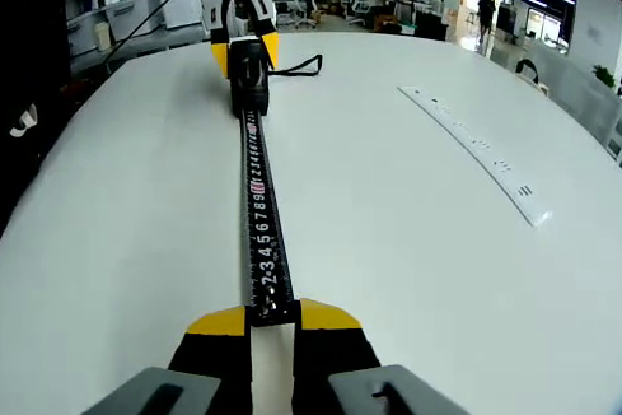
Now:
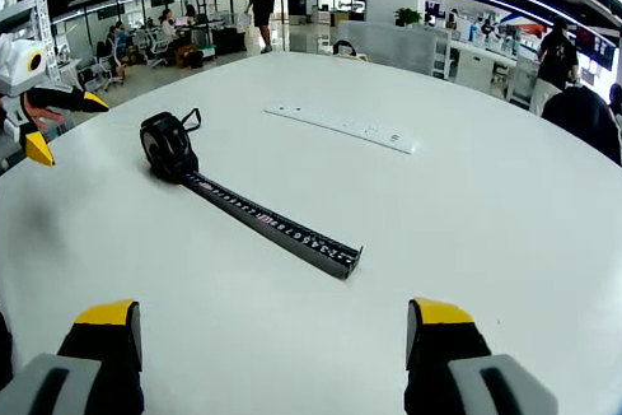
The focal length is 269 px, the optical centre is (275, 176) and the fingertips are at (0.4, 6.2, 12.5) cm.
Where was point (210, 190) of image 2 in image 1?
[250, 134]
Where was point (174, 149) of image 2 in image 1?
[242, 79]
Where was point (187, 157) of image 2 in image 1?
[257, 93]
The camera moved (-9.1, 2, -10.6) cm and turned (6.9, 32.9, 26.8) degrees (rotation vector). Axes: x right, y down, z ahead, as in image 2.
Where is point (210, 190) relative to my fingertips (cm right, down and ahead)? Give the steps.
In image 1: (250, 134)
Lens distortion: small
Without the rotation = (250, 134) rotated by (-6.9, -32.9, -26.8) degrees = (57, 223)
Shift in x = 57 − 210 = -153 px
Pixels from centre = 57 − 275 = -218 px
Depth = (focal length × move right − pixels from centre × move ahead) ÷ shift = (269 × (-9.1) − (-218) × (-10.6)) ÷ (-153) = (-2447.9 − 2310.8) ÷ (-153) = -4758.7 ÷ (-153) = 31.1 cm
Right of the camera = (x − centre x) × depth ÷ focal length = (210 − 275) × 31.1 ÷ 269 = -7.5 cm
Down from the camera = (y − centre y) × depth ÷ focal length = (190 − 176) × 31.1 ÷ 269 = 1.6 cm
Offset = (right, down, depth) − fingertips = (-7.5, 1.6, 31.1) − (0.4, 6.2, 12.5) = (-7.9, -4.6, 18.6) cm
Would the fingertips close on that exact spot? no
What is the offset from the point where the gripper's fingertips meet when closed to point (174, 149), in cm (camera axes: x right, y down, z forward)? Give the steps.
In image 1: (242, 79)
Lens distortion: small
Without the rotation = (242, 79) rotated by (-6.9, -32.9, -26.8) degrees = (10, 164)
Shift in x = 10 − 174 = -164 px
Pixels from centre = 10 − 275 = -265 px
Depth = (focal length × move right − pixels from centre × move ahead) ÷ shift = (269 × (-9.1) − (-265) × (-10.6)) ÷ (-164) = (-2447.9 − 2809) ÷ (-164) = -5256.9 ÷ (-164) = 32.1 cm
Right of the camera ≈ -12.6 cm
Down from the camera ≈ -3.4 cm
Offset = (right, down, depth) − fingertips = (-12.6, -3.4, 32.1) − (0.4, 6.2, 12.5) = (-13.0, -9.6, 19.6) cm
Would the fingertips close on that exact spot? no
